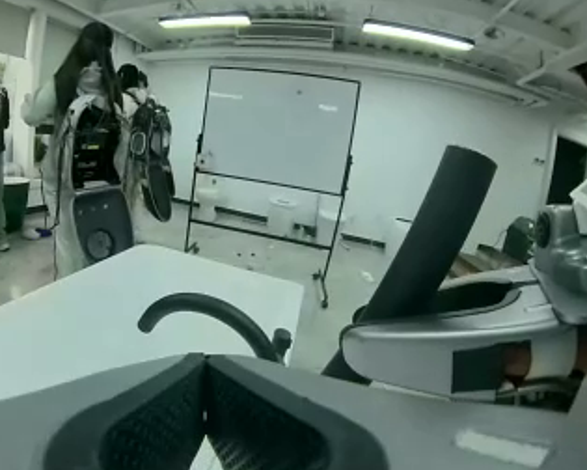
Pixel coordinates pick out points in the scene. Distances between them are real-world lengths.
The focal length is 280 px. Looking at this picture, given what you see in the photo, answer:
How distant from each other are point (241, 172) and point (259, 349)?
6.405ft

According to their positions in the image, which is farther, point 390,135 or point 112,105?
point 390,135

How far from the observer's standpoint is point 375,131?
380.6 cm

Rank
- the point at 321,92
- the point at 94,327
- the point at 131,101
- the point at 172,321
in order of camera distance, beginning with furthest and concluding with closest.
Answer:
the point at 321,92 → the point at 131,101 → the point at 172,321 → the point at 94,327

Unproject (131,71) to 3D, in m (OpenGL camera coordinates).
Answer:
(-1.004, 1.100, -1.465)

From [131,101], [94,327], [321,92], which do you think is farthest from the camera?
[321,92]

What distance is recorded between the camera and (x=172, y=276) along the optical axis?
3.032 ft

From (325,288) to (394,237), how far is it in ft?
5.778

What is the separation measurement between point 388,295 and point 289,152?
2044 millimetres

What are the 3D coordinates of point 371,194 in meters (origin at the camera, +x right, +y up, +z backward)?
(1.091, 0.541, -4.015)

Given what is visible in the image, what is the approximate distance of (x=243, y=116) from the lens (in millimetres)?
2018

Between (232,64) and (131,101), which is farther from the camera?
(232,64)

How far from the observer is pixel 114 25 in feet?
8.606

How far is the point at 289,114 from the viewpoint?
2.020m

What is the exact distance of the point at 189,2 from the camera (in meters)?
2.270

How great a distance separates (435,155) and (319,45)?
6.836ft

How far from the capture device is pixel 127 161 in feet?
3.877

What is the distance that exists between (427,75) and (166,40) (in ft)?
12.358

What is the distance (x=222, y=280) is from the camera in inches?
39.47

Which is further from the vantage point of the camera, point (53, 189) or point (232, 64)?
point (232, 64)

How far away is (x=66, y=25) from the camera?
2131mm

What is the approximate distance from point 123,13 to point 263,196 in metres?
3.037

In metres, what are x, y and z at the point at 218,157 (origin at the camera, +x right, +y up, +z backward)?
(-0.559, 0.609, -2.090)
